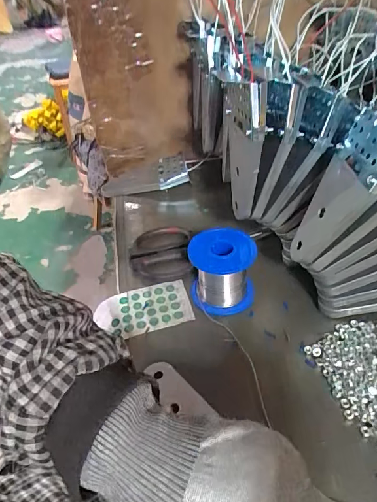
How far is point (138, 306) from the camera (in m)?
0.386
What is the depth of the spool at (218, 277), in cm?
38.2
